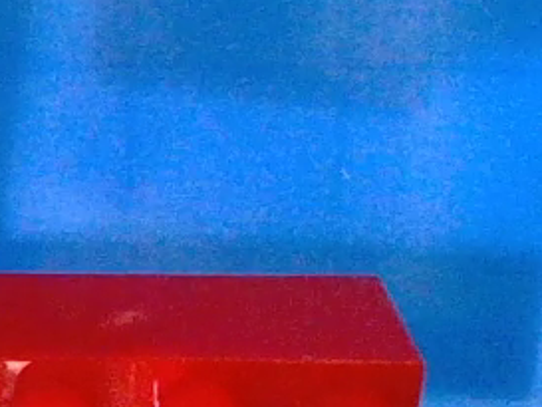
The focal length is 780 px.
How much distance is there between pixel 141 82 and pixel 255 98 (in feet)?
0.071

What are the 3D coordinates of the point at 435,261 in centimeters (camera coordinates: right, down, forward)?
(3.1, 1.1, 15.8)

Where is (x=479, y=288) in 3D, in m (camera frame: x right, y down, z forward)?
(0.039, 0.016, 0.159)

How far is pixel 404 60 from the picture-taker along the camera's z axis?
150 millimetres

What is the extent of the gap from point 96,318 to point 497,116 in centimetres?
9.3

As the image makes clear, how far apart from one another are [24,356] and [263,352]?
0.083 feet

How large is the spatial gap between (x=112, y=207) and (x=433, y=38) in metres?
0.068

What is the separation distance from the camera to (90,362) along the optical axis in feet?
0.264

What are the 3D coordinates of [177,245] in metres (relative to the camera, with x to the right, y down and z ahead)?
(-0.019, 0.008, 0.155)

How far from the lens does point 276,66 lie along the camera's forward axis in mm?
148

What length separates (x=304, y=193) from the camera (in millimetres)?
155

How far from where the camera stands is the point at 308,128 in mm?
152

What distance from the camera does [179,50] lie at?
0.481 feet

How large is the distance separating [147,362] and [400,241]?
0.085 metres

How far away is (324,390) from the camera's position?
86 mm

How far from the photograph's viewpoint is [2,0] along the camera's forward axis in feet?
0.466

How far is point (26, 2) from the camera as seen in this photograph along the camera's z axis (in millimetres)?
143
